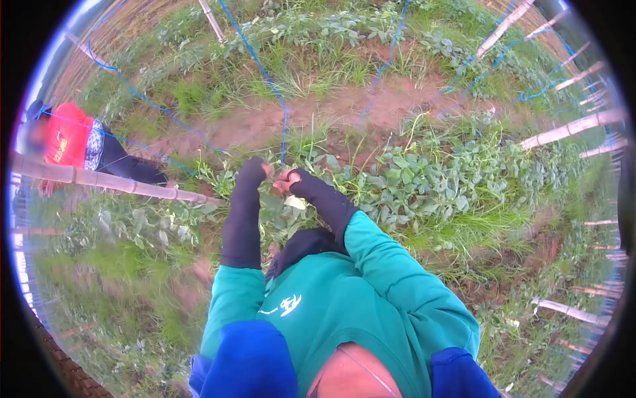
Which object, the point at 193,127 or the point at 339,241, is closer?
the point at 339,241

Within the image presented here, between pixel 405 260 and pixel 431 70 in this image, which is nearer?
pixel 405 260

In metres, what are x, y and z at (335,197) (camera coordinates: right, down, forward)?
(0.027, -0.013, 0.438)

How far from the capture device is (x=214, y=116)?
1.305m

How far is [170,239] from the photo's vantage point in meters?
1.163

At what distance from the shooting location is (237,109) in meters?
1.335

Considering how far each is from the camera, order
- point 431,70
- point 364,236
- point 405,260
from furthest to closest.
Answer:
1. point 431,70
2. point 364,236
3. point 405,260

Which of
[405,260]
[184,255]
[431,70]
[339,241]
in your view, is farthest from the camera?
[431,70]

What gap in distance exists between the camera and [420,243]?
114.7 centimetres

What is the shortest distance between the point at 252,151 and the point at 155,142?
108.2 centimetres

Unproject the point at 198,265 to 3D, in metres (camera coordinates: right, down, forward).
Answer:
(-0.917, 0.454, 1.248)

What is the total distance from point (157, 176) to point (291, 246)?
126.8 cm

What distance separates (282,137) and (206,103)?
0.703m

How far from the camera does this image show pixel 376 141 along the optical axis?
121.7 cm

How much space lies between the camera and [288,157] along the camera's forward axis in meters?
1.203

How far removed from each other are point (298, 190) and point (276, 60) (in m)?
1.263

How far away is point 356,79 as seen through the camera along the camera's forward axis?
1.276 m

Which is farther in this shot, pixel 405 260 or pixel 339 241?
pixel 339 241

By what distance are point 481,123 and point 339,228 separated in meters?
1.457

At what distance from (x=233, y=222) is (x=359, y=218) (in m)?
0.250

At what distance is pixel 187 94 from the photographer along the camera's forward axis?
114.6cm

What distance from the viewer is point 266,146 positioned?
1.266 metres

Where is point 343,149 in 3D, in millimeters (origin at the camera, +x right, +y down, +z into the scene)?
(127, -343, 1271)
